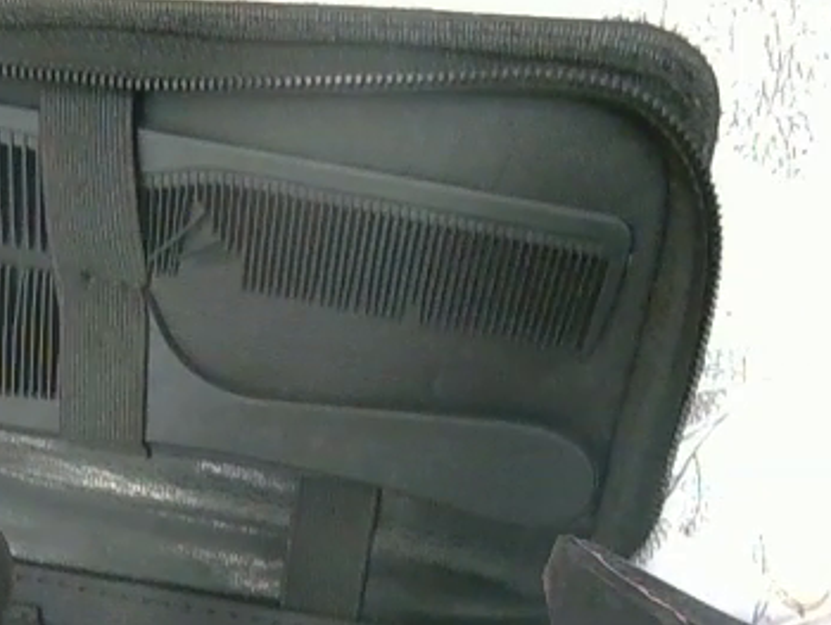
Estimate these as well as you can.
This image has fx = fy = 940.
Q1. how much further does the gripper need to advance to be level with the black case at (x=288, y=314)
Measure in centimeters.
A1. 5.4

